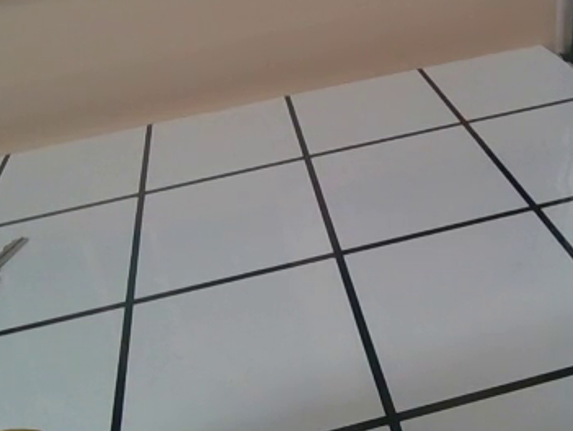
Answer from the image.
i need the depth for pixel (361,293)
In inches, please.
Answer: around 11in
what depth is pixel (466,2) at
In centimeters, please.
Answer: around 49cm
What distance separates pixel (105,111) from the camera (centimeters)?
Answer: around 50cm
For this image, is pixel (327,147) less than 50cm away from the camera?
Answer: yep
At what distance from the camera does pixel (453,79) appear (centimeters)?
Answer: around 45cm
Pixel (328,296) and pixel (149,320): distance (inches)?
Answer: around 3in
